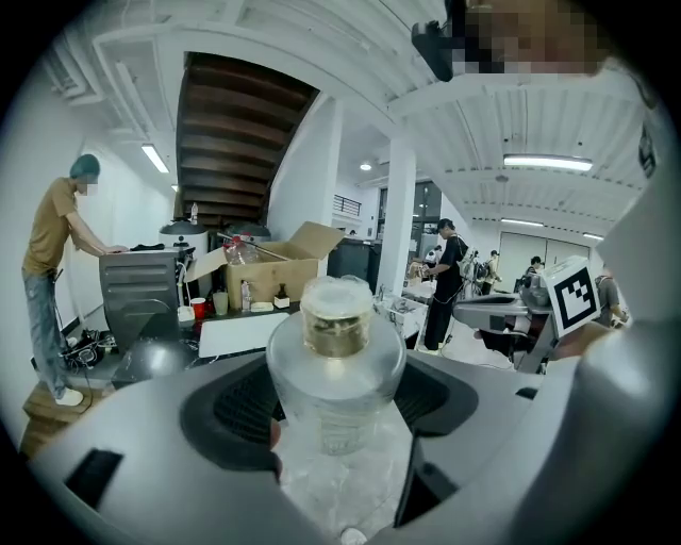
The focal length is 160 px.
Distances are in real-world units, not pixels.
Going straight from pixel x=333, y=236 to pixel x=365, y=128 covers 5.32 m.
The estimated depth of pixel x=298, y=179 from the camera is 1.64 m.
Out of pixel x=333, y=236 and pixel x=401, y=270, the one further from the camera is pixel x=401, y=270.
